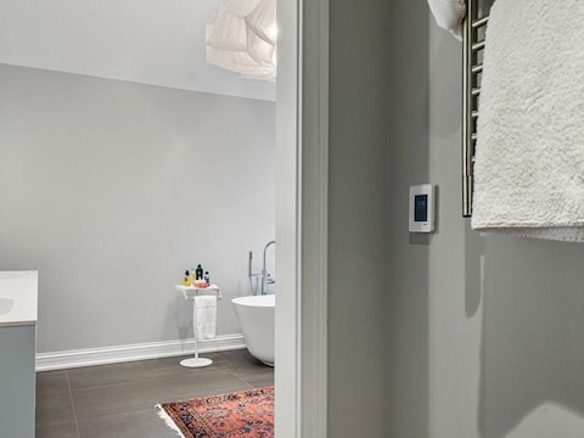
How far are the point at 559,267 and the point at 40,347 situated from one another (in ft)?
11.9

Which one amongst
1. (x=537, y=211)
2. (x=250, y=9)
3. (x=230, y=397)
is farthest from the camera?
(x=230, y=397)

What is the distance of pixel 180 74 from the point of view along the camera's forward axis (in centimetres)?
404

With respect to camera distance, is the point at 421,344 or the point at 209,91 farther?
the point at 209,91

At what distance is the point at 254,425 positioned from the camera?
2731mm

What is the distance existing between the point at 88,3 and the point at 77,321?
2.30 meters

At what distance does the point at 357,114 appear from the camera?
130cm

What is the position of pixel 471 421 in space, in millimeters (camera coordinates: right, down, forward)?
(390, 442, 1134)

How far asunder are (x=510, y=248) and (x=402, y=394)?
50cm

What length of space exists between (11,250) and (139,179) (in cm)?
105

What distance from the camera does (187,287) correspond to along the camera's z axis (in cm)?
393

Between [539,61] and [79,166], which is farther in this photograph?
[79,166]

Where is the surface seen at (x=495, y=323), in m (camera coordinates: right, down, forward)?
(0.42, 0.22, 1.08)

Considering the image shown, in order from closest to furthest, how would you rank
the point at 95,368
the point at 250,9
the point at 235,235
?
1. the point at 250,9
2. the point at 95,368
3. the point at 235,235

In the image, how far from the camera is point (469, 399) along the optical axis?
3.74ft

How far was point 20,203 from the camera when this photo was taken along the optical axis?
3.53m

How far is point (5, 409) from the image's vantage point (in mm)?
1737

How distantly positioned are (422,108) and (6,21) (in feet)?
10.5

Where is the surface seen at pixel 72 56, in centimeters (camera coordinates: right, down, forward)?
(-162, -120, 360)

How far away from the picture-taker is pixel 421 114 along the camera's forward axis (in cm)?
125

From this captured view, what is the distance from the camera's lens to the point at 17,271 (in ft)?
10.8

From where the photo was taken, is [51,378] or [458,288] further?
[51,378]

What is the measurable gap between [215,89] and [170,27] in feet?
2.24
